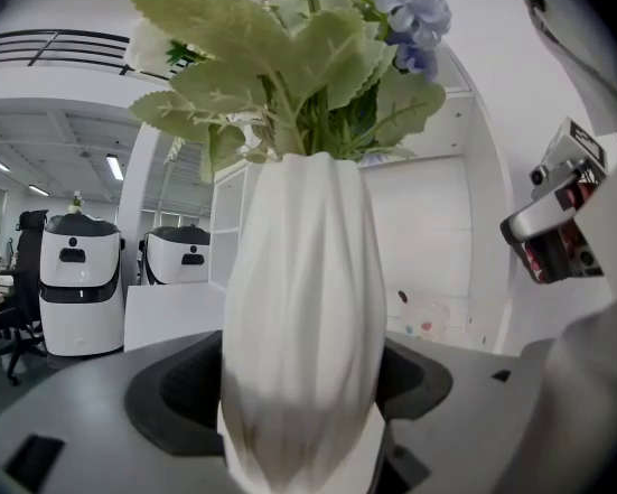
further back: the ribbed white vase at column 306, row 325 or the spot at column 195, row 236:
the spot at column 195, row 236
